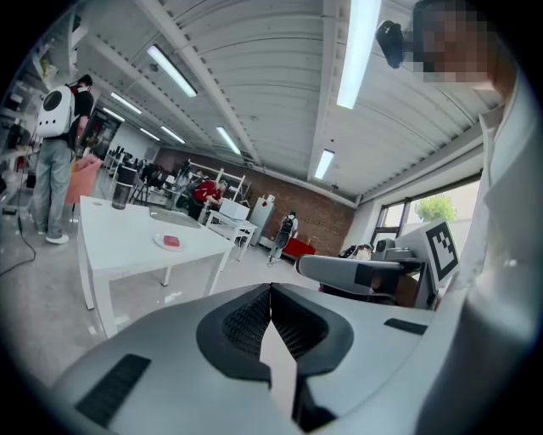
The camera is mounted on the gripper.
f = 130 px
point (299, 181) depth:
4026 mm
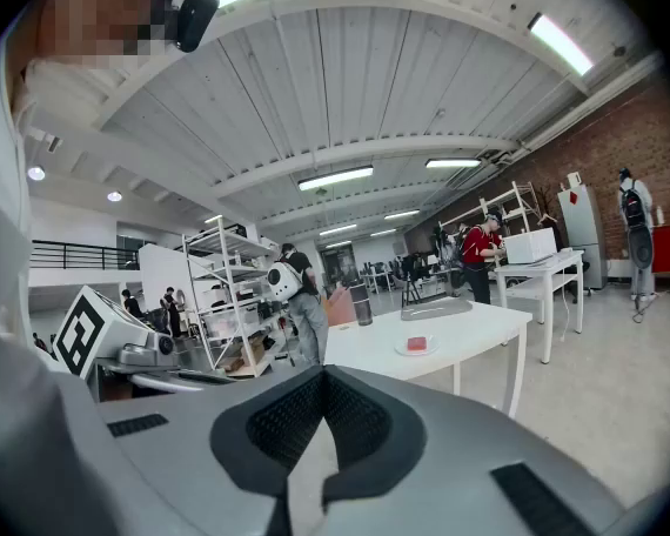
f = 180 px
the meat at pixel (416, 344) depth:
521 mm
